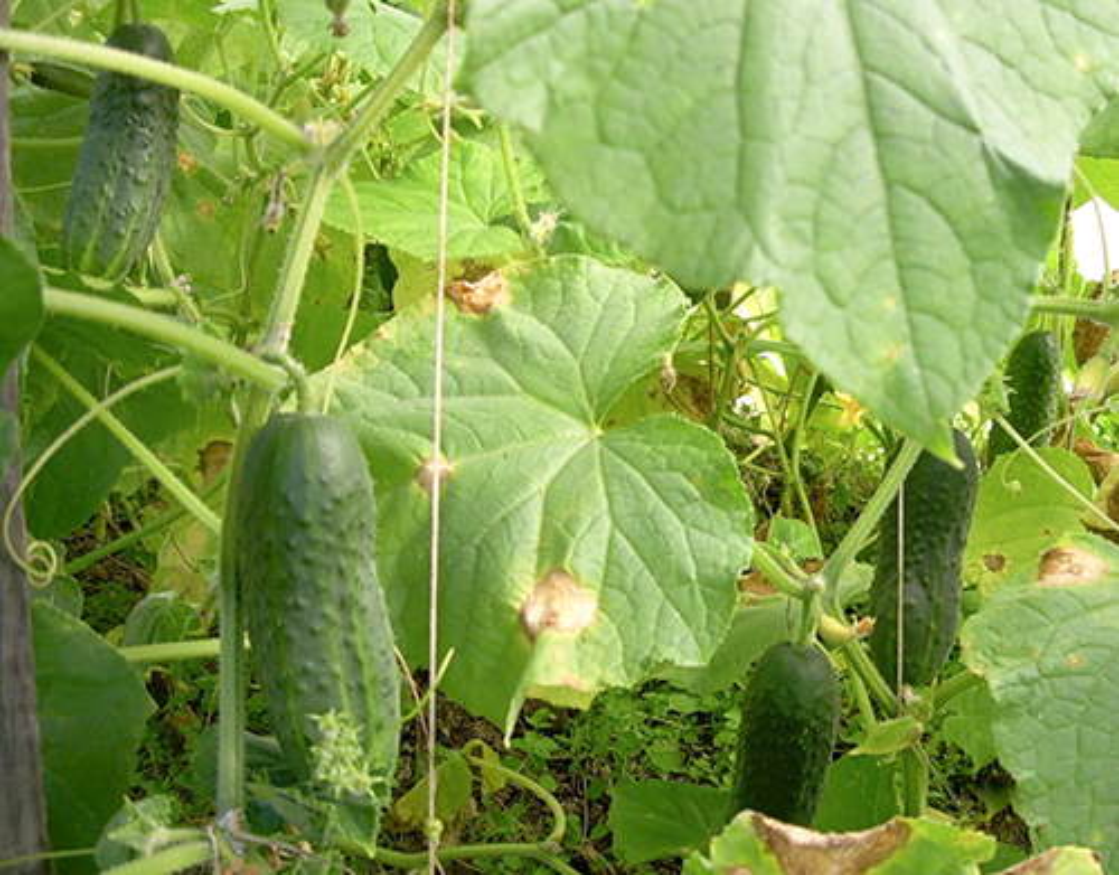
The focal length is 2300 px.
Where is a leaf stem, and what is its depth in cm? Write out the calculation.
Position in the image: (164, 334)
Edge pixels: (43, 292), (285, 377)
Apparent span = sqrt((285 - 43)^2 + (377 - 292)^2) = 256 px
Physical span ≈ 6.8 cm
Depth = focal length * physical span / apparent span = 2300 * 6.8 / 256 = 61.1 cm
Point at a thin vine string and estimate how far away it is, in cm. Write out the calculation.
Position in the image: (900, 589)
Edge pixels: (900, 712), (903, 482)
Apparent span = sqrt((903 - 900)^2 + (712 - 482)^2) = 230 px
Physical span ≈ 8.9 cm
Depth = focal length * physical span / apparent span = 2300 * 8.9 / 230 = 89.0 cm
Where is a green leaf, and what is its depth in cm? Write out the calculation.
Position in the image: (549, 491)
Edge pixels: (486, 285), (612, 683)
Apparent span = sqrt((612 - 486)^2 + (683 - 285)^2) = 417 px
Physical span ≈ 13.8 cm
Depth = focal length * physical span / apparent span = 2300 * 13.8 / 417 = 76.1 cm
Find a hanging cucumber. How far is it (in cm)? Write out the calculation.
Position in the image: (318, 594)
Edge pixels: (287, 419), (377, 800)
Apparent span = sqrt((377 - 287)^2 + (800 - 419)^2) = 391 px
Physical span ≈ 10.6 cm
Depth = focal length * physical span / apparent span = 2300 * 10.6 / 391 = 62.4 cm
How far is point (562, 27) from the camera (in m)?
0.584
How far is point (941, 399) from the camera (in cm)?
55.9
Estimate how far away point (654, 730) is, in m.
1.153
